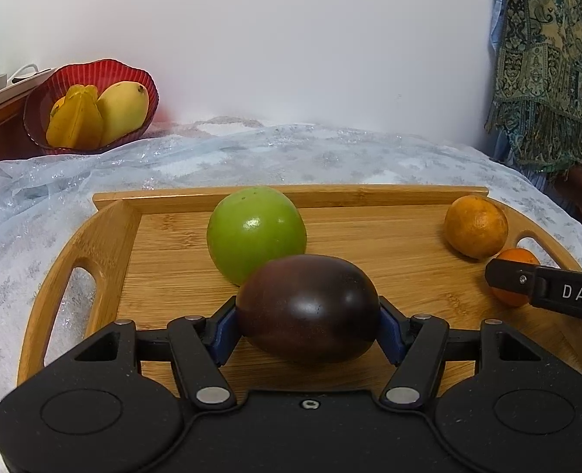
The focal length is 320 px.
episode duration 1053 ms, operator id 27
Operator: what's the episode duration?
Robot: 1053 ms
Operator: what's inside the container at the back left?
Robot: yellow fruit
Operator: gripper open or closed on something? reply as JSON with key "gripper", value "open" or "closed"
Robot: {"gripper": "closed"}
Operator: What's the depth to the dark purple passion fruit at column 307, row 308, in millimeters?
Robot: 111
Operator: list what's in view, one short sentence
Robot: A dark purple fruit, a round green fruit, two orange fruits, a wooden tray, a red bowl of yellow fruit, a white patterned tablecloth, a hanging patterned cloth and a black gripper.
